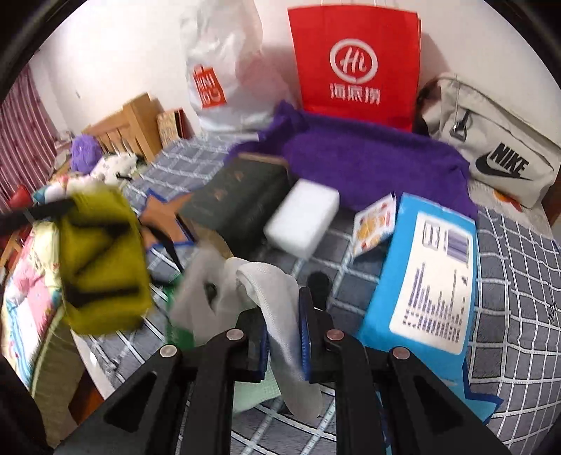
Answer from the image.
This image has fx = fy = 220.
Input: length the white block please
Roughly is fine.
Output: 0.08 meters, roughly.
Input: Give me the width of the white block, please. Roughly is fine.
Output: About 0.06 meters.
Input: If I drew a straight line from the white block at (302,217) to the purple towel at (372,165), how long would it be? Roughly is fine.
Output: approx 0.18 meters
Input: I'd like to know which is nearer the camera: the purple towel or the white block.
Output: It looks like the white block is nearer.
